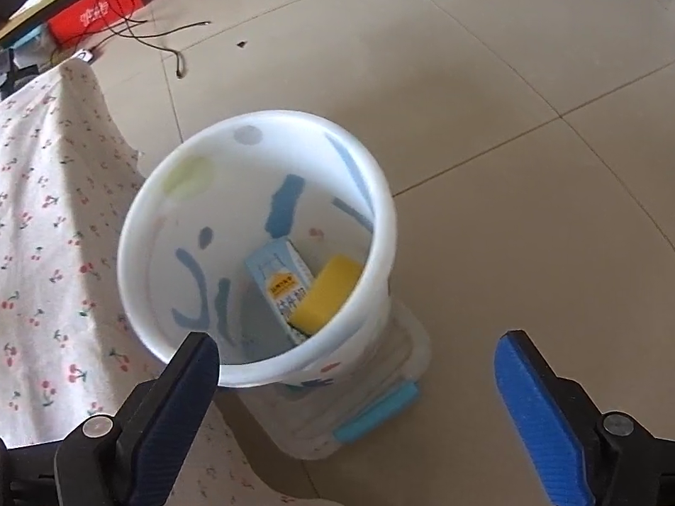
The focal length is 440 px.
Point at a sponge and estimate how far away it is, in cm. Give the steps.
Pixel: (328, 295)
Endpoints: (302, 332), (350, 259)
Span in the image = sqrt((350 - 302)^2 + (332 - 259)^2) = 87 px
Actual span: about 7.5 cm
Depth = focal length * actual span / span in the image = 440 * 7.5 / 87 = 37.9 cm
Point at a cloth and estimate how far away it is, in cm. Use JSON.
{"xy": [15, 220], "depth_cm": 28.2}
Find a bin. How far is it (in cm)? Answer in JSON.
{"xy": [186, 178], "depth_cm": 31.4}
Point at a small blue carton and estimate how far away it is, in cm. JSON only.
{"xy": [280, 281], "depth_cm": 39.8}
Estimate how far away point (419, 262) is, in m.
0.572
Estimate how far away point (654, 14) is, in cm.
81.6
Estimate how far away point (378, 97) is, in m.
0.730
